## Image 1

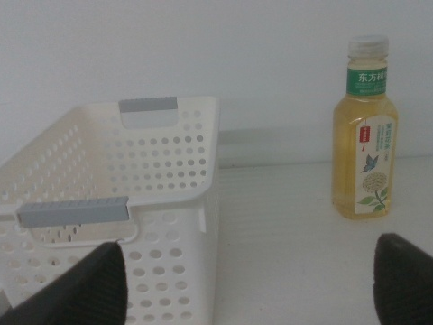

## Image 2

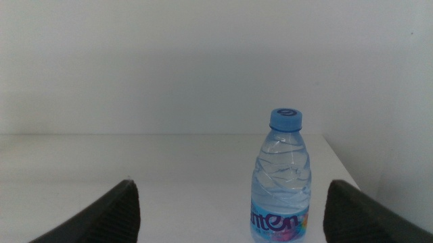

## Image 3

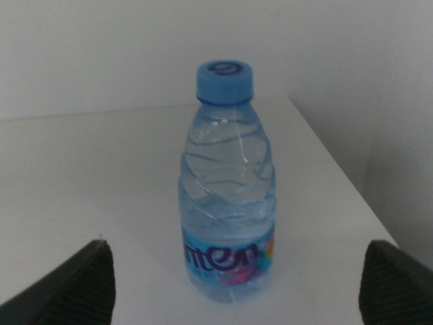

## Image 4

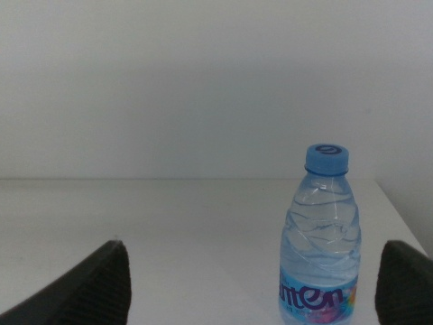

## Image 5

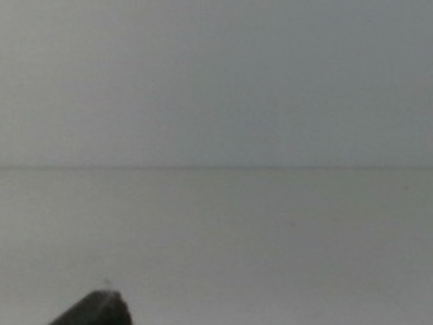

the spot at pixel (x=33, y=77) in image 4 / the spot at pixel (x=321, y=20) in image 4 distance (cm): 41.7
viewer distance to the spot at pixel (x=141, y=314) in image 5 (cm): 48.7
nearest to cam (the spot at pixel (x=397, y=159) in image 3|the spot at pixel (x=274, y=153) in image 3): spot at pixel (x=274, y=153) in image 3
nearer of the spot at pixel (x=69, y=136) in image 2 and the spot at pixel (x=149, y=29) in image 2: spot at pixel (x=149, y=29) in image 2
